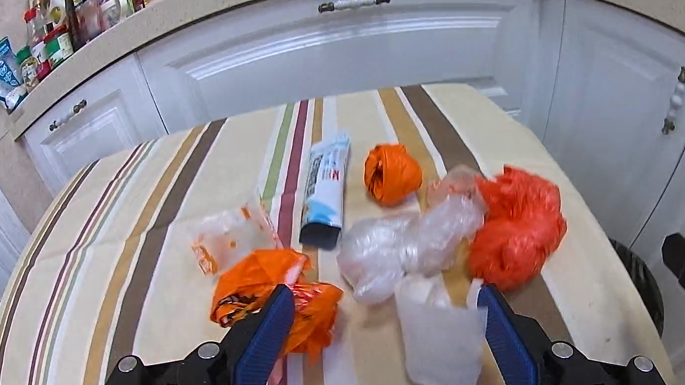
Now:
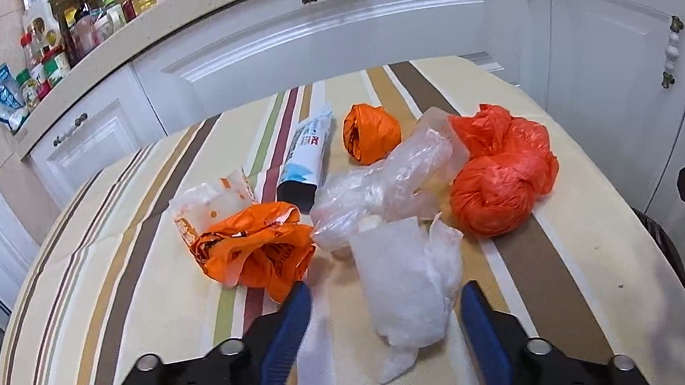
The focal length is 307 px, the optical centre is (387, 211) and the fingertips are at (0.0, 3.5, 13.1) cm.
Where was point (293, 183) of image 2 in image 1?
[320, 225]
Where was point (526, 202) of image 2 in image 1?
[538, 265]
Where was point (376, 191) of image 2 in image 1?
[412, 253]
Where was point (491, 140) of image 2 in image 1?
[513, 205]
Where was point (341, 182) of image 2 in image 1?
[370, 231]
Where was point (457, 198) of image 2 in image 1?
[477, 256]
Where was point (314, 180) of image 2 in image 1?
[339, 222]
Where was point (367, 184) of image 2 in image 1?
[402, 244]
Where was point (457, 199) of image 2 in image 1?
[476, 257]
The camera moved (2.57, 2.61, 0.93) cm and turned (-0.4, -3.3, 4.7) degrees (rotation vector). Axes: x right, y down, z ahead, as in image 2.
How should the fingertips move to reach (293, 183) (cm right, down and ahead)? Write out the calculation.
Match in image 1: (320, 225)
Lens distortion: small
Corrected for the turn = (320, 225) rotated by (0.4, 3.3, -4.7) degrees = (340, 227)
Parallax in x = 340 - 293 = 47 px
Pixels from centre = 340 - 387 = -47 px
Depth = (focal length × move right - pixels from centre × move ahead) / parallax = (307 × 2.57 - (-47) × 0.93) / 47 = (788.99 - (-43.71)) / 47 = 832.7 / 47 = 17.7 cm
Right of the camera ≈ -5.6 cm
Down from the camera ≈ -1.7 cm
Offset = (right, down, depth) - fingertips = (-5.6, -1.7, 17.7) - (0.0, 3.5, 13.1) = (-5.6, -5.2, 4.6) cm
Is that point where the fingertips would close? no
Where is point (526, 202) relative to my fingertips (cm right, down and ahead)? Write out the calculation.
Match in image 1: (538, 265)
Lens distortion: too large to triangulate
Depth ≈ 13.8 cm
Right of the camera ≈ 6.8 cm
Down from the camera ≈ -0.4 cm
Offset = (right, down, depth) - fingertips = (6.8, -0.4, 13.8) - (0.0, 3.5, 13.1) = (6.8, -3.9, 0.7) cm
Is that point where the fingertips would close? no
